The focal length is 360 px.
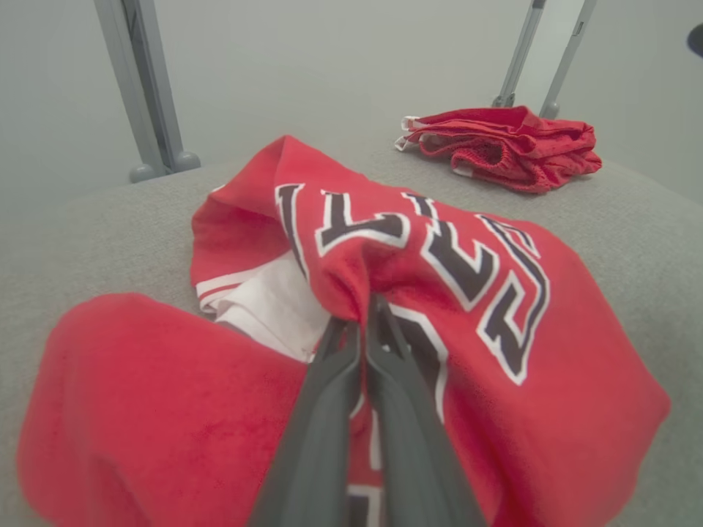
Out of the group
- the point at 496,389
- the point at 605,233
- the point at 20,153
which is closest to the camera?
the point at 496,389

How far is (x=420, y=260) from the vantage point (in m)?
0.10

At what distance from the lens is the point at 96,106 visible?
1.605 ft

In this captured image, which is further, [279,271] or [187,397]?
[279,271]

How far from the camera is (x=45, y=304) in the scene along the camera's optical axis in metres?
0.20

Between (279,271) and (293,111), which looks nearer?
(279,271)

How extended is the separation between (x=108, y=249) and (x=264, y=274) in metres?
0.15

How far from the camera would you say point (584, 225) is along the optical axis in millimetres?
310

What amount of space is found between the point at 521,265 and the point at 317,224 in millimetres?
65

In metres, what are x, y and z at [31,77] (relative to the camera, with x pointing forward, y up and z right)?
(0.427, 0.224, -0.385)

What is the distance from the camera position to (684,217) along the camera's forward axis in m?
0.35

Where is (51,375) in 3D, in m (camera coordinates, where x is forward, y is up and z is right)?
(0.117, -0.036, -0.096)

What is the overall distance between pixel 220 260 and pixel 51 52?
1.449ft

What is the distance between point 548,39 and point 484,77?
0.19 m

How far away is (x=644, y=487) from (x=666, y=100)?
0.94m

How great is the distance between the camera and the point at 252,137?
0.68m

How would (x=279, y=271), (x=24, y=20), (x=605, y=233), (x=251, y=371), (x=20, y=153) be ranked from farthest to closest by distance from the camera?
(x=20, y=153) → (x=24, y=20) → (x=605, y=233) → (x=279, y=271) → (x=251, y=371)

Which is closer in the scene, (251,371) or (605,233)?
(251,371)

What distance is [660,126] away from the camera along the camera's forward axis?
0.77 meters

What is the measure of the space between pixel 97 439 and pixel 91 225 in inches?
8.44

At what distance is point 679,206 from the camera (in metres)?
0.37

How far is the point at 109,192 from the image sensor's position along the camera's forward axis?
29.9 centimetres

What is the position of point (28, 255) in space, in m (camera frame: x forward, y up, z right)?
(0.232, 0.005, -0.205)
